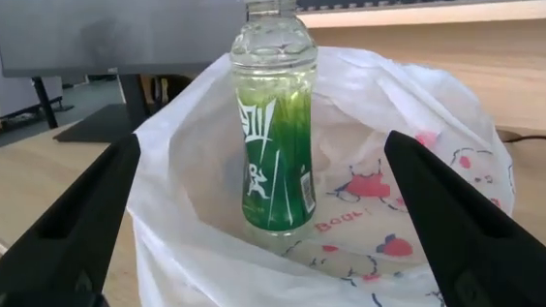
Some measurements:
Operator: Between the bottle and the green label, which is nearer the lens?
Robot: The bottle.
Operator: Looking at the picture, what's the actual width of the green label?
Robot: Something like 0.055 meters.
